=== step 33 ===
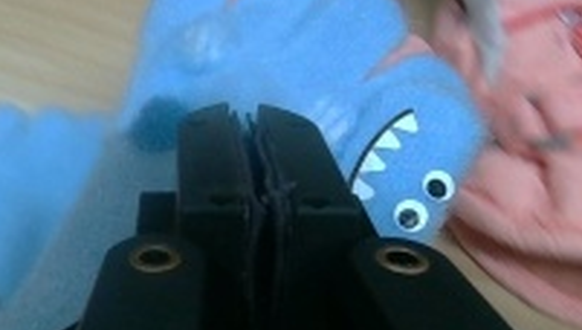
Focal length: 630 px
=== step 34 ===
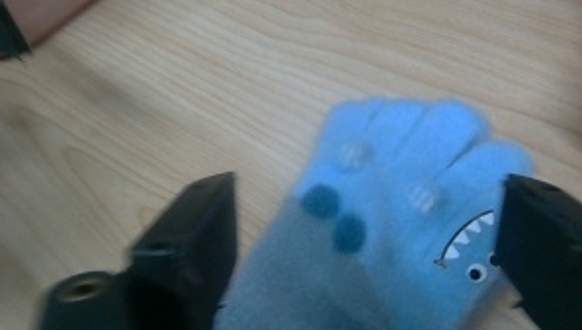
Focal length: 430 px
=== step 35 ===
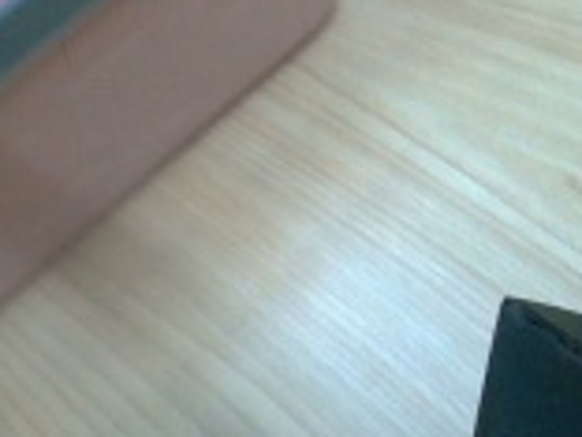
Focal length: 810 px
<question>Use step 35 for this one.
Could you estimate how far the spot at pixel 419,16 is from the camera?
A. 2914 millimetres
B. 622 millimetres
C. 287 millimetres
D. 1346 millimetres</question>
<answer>C</answer>
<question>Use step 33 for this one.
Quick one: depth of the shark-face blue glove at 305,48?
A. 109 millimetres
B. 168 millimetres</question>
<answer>A</answer>
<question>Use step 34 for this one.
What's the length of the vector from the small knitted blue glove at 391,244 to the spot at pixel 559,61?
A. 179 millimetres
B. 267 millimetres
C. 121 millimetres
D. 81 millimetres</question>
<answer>C</answer>
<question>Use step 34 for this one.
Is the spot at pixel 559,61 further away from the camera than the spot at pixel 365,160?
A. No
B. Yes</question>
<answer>B</answer>
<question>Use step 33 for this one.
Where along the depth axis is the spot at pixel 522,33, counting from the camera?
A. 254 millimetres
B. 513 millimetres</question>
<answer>A</answer>
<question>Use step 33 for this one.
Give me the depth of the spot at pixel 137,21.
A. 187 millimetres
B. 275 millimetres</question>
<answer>B</answer>
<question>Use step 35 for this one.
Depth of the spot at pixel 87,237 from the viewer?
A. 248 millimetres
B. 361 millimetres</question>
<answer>A</answer>
